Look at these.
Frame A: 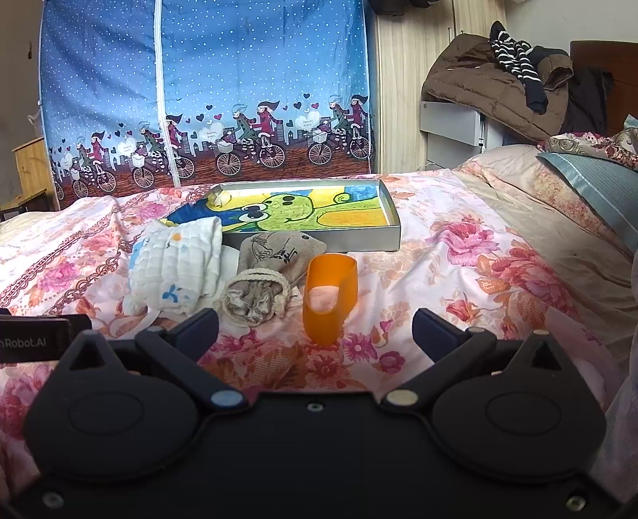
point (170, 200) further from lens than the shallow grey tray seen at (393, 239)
Yes

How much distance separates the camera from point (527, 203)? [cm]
53.6 centimetres

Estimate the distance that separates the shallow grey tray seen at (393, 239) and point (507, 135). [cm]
78.4 centimetres

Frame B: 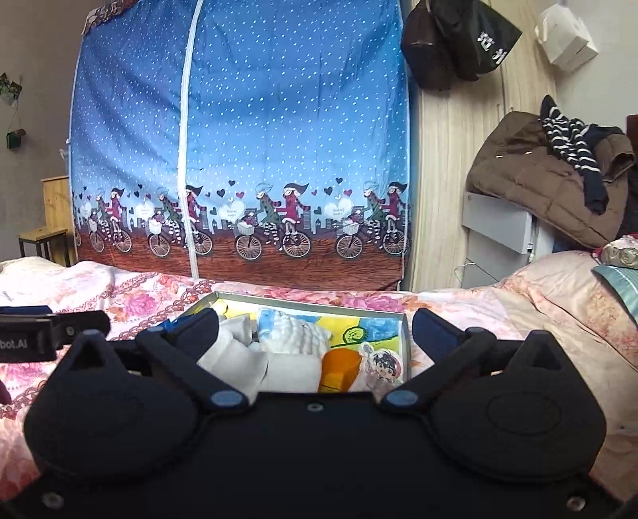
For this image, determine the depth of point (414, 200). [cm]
105.0 centimetres

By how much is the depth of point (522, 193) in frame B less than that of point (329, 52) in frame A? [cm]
40.0 centimetres

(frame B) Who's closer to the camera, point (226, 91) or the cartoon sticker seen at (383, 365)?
The cartoon sticker seen at (383, 365)

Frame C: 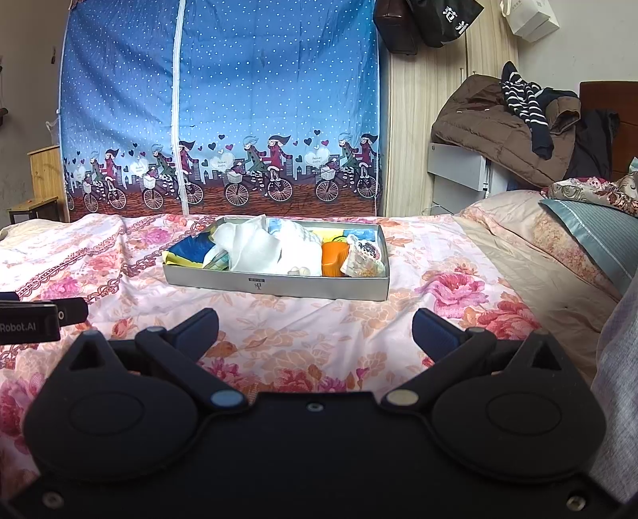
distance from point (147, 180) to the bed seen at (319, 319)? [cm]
107.2 centimetres

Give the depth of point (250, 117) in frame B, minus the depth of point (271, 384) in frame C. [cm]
68.6 centimetres

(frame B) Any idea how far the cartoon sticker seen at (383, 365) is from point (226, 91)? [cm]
98.1 centimetres

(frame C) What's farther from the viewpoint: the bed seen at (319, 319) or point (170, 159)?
Point (170, 159)

